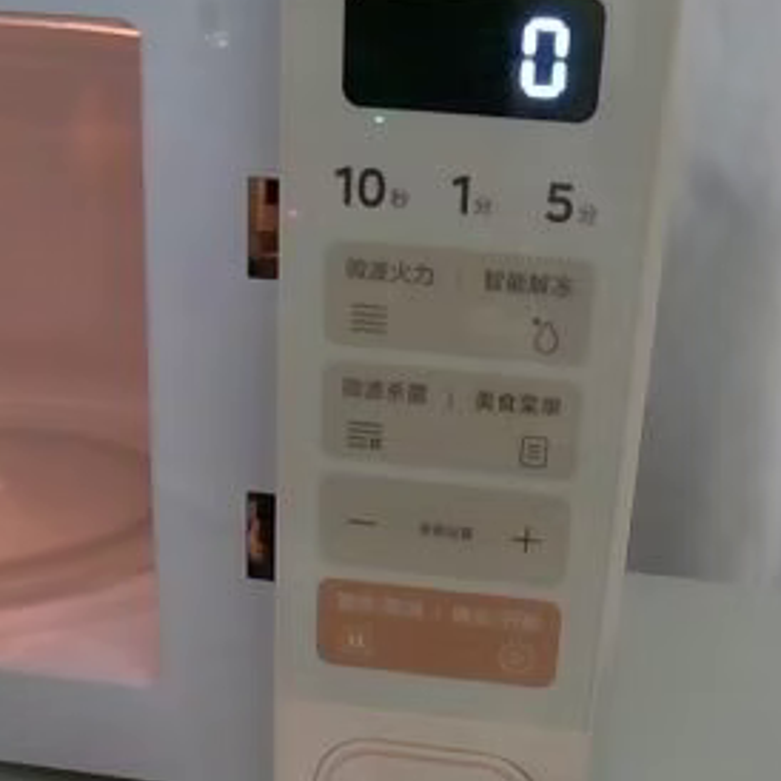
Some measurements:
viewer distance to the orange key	10.7 in
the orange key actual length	2.3 in
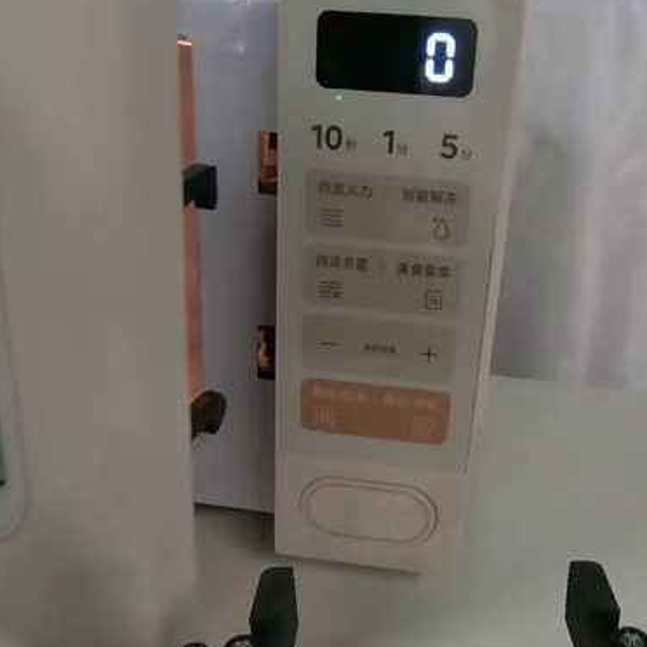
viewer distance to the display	8.8 in
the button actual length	2.2 in
